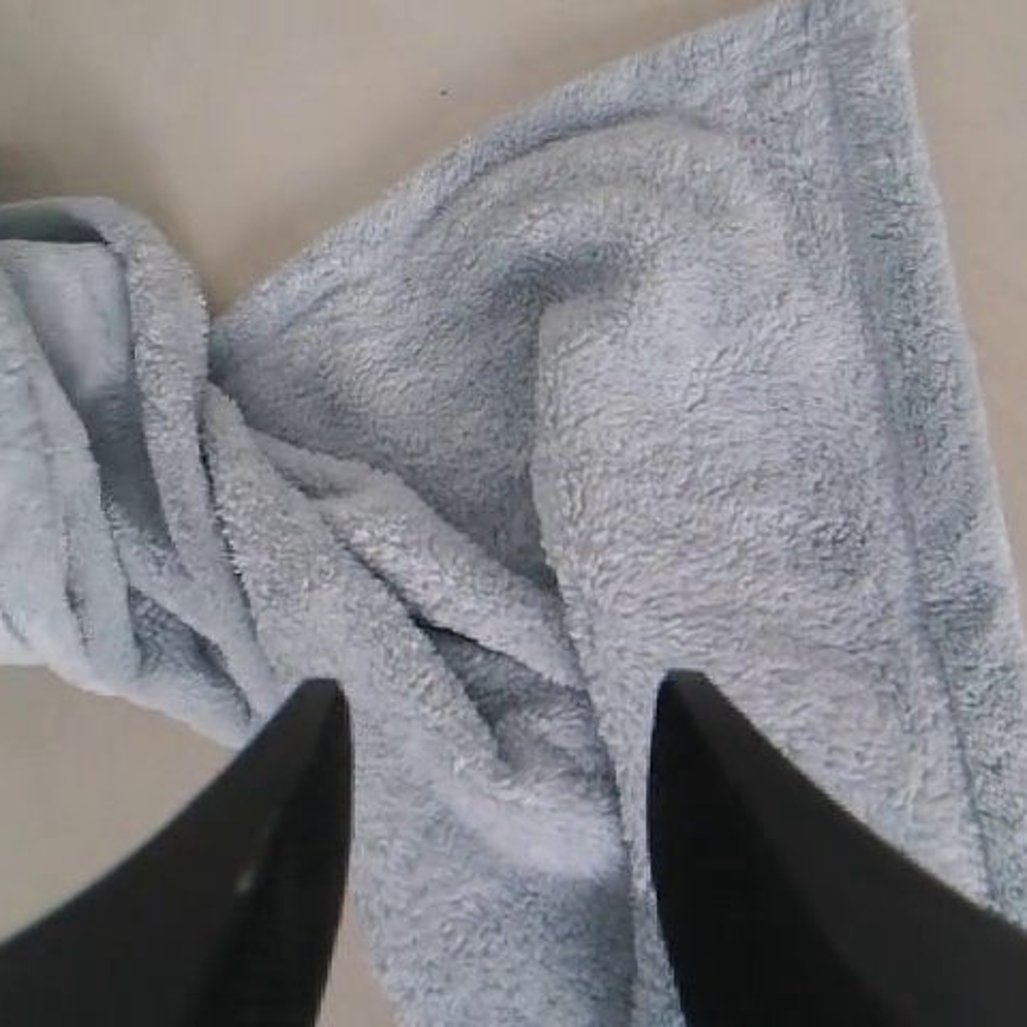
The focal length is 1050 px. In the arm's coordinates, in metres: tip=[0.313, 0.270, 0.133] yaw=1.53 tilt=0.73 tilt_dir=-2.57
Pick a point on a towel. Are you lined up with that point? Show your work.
Towel: pixel (608, 411)
Where the gripper would land if lowered vertically: (764, 728)
Error right in the image ≈ -0.027 m
Error up in the image ≈ 0.071 m
Image right, in the arm's axes = (cos(yaw), sin(yaw)) = (cos(1.53), sin(1.53)) = (0.041, 0.999)
Image up, in the arm's axes = (-sin(yaw), cos(yaw)) = (-0.999, 0.041)
Move = error right × image right + error up × image up = -0.027 × (0.041, 0.999) + 0.071 × (-0.999, 0.041) = (-0.072, -0.024) m
Goal = tip + move = (0.313, 0.270) + (-0.072, -0.024) = (0.241, 0.246) m
Distance to move = √((-0.072)² + (-0.024)²) = 0.076 m
Lined up (within 0.02 m)? 0.076 ≥ 0.02, so no
